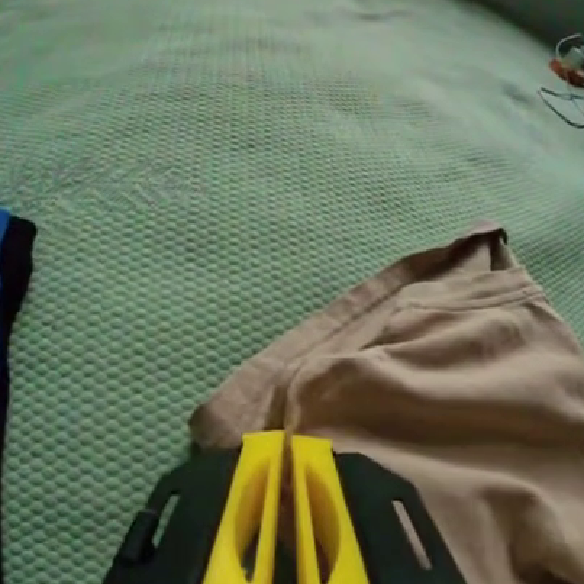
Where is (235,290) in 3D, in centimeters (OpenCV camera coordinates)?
(-3.9, -0.2, 28.9)

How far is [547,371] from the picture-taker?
289 mm

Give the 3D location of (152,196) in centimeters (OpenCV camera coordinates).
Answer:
(-10.5, -7.9, 31.7)

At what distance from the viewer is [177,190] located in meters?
0.33

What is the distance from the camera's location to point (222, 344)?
266 mm

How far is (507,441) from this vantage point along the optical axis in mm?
264

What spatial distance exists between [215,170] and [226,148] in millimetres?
33

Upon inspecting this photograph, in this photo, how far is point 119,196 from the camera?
1.017 ft

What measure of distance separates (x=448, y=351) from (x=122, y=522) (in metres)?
0.24

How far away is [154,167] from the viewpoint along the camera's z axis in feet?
1.10

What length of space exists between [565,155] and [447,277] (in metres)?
0.53

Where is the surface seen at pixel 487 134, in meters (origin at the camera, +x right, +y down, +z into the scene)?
(0.268, -0.247, 0.557)

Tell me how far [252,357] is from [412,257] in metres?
0.17

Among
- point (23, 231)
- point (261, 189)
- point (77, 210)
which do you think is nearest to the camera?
point (23, 231)

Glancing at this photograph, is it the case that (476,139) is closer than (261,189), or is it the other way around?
(261,189)

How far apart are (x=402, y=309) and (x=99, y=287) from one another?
0.21 metres

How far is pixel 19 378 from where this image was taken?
0.722ft

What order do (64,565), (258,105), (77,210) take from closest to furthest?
(64,565) → (77,210) → (258,105)

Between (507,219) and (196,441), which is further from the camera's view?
(507,219)

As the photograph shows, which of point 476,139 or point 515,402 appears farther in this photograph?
point 476,139

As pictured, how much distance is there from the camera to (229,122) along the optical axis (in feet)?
1.28

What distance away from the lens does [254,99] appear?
422 mm

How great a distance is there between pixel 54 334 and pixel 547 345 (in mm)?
374
